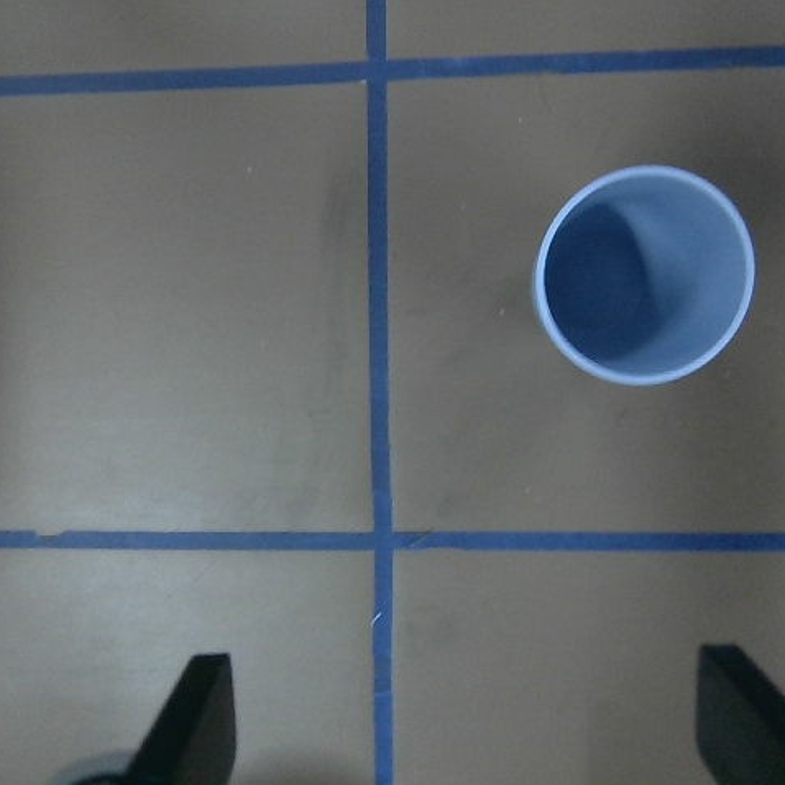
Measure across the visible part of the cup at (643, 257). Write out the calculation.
True span: about 8.0 cm
Edges: (643, 166), (643, 385)
Span in the image = 385 - 166 = 219 px
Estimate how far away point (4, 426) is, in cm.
40.9
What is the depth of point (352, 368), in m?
0.394
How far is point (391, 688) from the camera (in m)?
0.410
